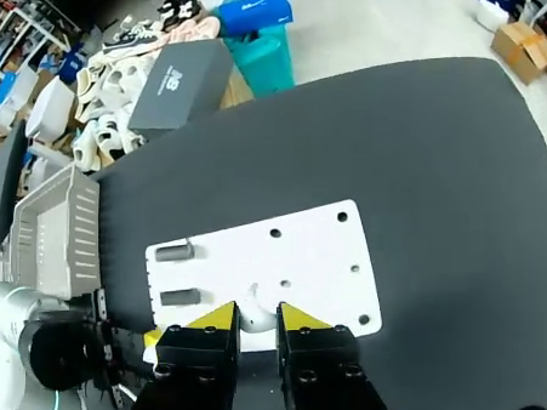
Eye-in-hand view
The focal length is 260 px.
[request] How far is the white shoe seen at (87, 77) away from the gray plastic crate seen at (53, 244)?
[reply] roughly 71.8 cm
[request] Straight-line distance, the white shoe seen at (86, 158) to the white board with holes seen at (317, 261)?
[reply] roughly 87.0 cm
